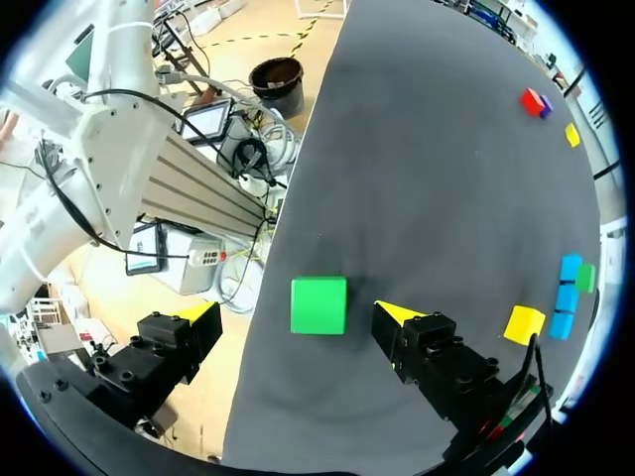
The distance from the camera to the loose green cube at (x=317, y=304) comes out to 10.3cm.
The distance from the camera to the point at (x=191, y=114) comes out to 69.0cm.
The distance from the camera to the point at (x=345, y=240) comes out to 13.7cm.
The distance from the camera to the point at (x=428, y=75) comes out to 14.5cm.
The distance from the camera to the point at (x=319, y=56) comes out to 108.4cm.
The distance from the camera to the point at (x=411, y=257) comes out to 12.9cm.
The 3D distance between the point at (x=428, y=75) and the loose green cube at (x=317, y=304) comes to 24.0cm.
